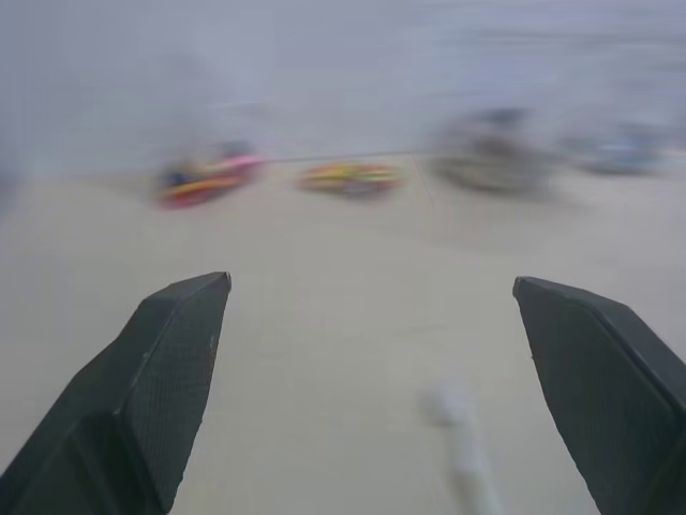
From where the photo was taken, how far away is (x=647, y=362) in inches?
2.46

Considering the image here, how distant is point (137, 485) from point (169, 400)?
0.013m

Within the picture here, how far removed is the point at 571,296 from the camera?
0.081m

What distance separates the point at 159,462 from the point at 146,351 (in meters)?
0.018

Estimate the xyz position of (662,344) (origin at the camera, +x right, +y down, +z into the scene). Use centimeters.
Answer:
(5.1, 1.4, 6.6)

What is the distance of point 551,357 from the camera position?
84 millimetres

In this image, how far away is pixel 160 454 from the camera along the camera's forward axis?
0.213 ft

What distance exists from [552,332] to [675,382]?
0.088ft

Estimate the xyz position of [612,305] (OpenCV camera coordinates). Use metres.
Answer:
(0.049, 0.008, 0.075)

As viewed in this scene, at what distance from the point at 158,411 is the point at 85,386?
11mm

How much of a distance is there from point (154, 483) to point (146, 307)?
0.093ft

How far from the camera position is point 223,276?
9.7 centimetres

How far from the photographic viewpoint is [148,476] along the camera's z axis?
0.203 ft

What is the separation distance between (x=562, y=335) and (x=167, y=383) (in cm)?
7.2

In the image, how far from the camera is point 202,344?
8.3 centimetres

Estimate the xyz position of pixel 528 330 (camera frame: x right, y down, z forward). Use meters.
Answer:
(0.042, 0.016, 0.096)

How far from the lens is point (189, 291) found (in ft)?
0.263

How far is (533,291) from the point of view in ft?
0.312
